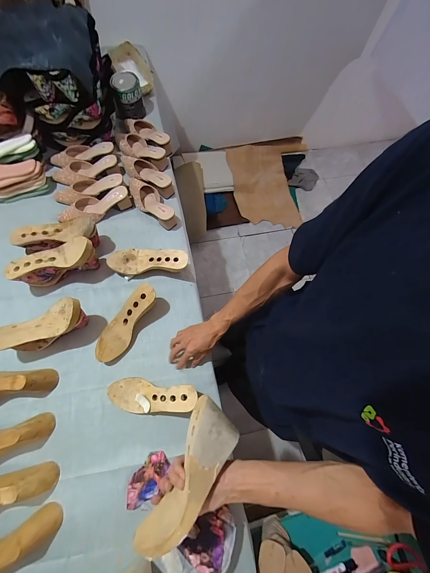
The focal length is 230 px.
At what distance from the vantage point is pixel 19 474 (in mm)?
504

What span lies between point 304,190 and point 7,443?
222.9cm

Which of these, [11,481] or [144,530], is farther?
[11,481]

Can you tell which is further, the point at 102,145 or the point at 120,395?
the point at 102,145

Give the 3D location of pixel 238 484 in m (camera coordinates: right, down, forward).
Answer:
(0.037, 0.328, 0.383)

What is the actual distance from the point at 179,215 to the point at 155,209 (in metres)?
0.10

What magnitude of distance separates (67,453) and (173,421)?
0.911 feet

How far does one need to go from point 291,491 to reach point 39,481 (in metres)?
0.55

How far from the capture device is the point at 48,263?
640mm

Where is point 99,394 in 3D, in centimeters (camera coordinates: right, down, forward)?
(-31.8, 29.7, 62.1)

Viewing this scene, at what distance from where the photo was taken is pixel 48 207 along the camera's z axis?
84.9 centimetres

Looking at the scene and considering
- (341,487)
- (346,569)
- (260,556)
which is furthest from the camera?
(346,569)

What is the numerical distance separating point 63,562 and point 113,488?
0.17 m

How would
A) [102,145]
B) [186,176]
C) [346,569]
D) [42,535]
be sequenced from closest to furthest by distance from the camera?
[42,535] → [346,569] → [102,145] → [186,176]

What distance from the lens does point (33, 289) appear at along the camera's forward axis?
70.8 cm

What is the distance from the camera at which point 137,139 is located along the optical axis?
3.075ft

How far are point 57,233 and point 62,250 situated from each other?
0.07m

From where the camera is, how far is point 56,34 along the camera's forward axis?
0.73 meters

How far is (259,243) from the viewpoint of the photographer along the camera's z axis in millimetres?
1792

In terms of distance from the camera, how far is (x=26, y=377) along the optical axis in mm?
556

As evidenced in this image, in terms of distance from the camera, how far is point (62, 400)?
60.7cm

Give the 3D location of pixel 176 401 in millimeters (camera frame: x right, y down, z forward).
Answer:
(-95, 279, 556)

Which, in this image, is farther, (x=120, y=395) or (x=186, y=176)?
(x=186, y=176)
